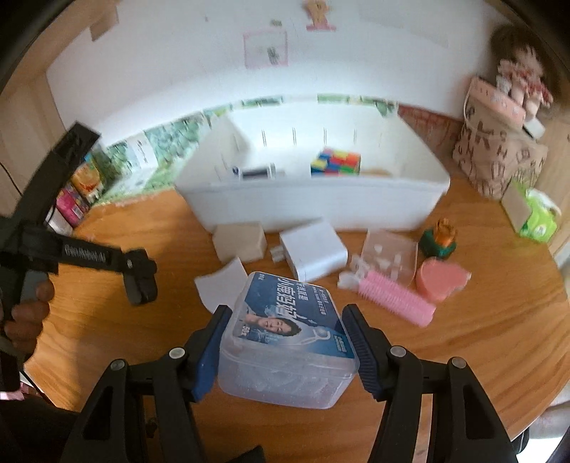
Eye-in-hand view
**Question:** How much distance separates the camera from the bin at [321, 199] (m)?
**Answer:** Depth: 0.220 meters.

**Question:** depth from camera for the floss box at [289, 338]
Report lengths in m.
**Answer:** About 0.089 meters from the camera.

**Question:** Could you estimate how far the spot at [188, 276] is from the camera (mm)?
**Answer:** 247 millimeters, roughly.

